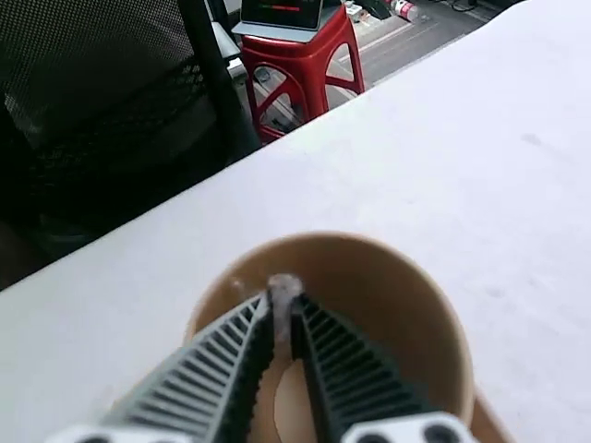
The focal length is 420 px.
* **farther from lens, point 457,114 or point 338,393:** Point 457,114.
* **viewer distance to point 449,82:** 42.8 cm.
* **point 7,172 vs point 514,319 nearer camera:** Point 514,319.
* **point 248,195 camera range:** 38.8 cm.
* **point 43,361 z-depth:** 32.7 cm.
